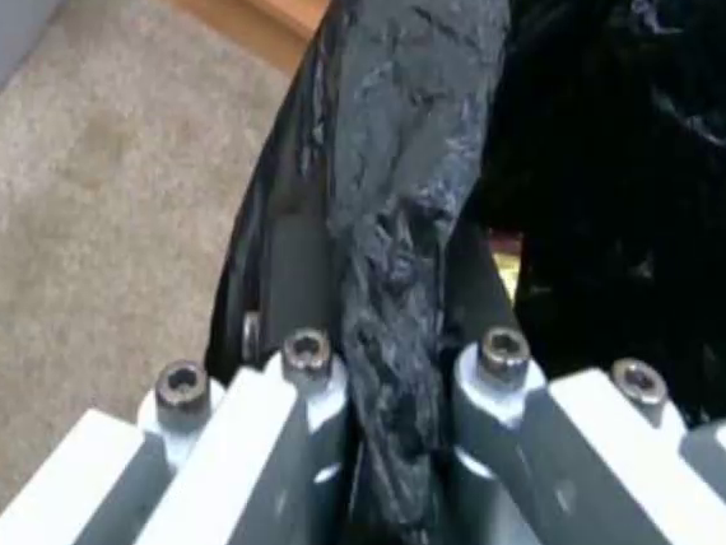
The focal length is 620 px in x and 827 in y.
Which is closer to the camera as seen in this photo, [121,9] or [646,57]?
[646,57]

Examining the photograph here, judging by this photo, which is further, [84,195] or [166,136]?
[166,136]

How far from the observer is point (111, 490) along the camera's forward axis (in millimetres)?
74

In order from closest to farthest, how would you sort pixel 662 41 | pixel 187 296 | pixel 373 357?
1. pixel 373 357
2. pixel 662 41
3. pixel 187 296

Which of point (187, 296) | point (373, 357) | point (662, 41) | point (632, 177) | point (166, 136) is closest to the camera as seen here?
point (373, 357)

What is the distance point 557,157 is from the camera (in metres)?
0.225

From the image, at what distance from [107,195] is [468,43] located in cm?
52.6

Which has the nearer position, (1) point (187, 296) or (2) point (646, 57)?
(2) point (646, 57)

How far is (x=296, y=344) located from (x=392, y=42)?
0.151 ft

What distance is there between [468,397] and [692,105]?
0.158 meters

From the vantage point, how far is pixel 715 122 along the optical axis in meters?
0.212

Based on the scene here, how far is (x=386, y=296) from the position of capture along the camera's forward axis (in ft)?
0.313

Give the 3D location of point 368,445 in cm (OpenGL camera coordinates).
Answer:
(0.1, -1.8, -9.0)

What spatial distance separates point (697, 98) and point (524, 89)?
0.059 metres

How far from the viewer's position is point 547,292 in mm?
253

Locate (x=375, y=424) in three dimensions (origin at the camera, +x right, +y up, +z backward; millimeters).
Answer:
(2, -16, -90)

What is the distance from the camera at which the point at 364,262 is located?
96mm

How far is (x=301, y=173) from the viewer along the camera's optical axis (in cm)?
11.9

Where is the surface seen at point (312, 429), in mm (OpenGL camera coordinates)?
(-7, -16, -89)

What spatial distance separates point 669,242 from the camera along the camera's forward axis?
234 millimetres

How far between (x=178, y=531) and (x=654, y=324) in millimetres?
217

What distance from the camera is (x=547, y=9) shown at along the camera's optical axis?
0.165m
